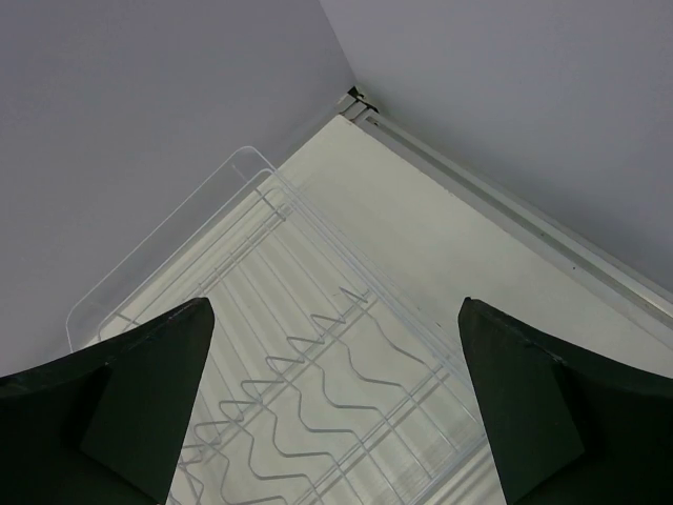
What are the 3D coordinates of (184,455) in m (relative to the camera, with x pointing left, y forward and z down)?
(0.168, 0.464, 0.231)

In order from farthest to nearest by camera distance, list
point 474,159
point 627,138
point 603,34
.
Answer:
point 474,159, point 627,138, point 603,34

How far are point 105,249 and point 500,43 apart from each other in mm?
565

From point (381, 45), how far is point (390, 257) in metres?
0.259

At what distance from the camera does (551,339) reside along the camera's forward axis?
0.101 metres

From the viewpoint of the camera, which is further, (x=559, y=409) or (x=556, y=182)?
(x=556, y=182)

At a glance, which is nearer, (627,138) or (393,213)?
(627,138)

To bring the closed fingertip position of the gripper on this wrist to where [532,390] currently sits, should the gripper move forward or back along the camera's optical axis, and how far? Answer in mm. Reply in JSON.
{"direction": "back", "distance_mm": 57}

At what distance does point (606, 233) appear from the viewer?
39.8 centimetres

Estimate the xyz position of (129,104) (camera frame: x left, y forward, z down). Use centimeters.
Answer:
(25.0, 50.6, -18.0)

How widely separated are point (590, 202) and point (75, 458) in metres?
0.433

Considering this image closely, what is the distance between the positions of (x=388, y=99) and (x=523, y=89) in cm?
27.2

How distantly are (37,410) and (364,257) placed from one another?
1.405 ft

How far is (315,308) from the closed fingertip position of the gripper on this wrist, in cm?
33.6

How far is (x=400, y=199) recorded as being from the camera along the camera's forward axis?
0.505 meters

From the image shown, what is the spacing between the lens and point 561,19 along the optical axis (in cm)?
27.3

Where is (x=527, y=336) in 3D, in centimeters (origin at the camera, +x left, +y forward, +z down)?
(-4.8, 10.2, 2.1)

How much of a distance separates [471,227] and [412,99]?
199 millimetres

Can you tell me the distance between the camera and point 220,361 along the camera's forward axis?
19.88 inches

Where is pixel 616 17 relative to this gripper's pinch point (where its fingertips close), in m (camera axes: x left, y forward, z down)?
(-0.168, 0.093, -0.159)

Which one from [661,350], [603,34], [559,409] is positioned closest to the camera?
[559,409]

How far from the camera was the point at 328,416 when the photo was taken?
1.363 ft

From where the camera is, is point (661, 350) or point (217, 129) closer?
point (661, 350)

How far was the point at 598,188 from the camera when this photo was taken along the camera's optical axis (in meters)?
0.364

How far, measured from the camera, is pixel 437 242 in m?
0.455

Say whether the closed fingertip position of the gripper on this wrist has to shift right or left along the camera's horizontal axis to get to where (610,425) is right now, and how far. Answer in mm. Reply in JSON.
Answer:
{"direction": "right", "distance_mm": 45}

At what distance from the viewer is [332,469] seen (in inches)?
15.17
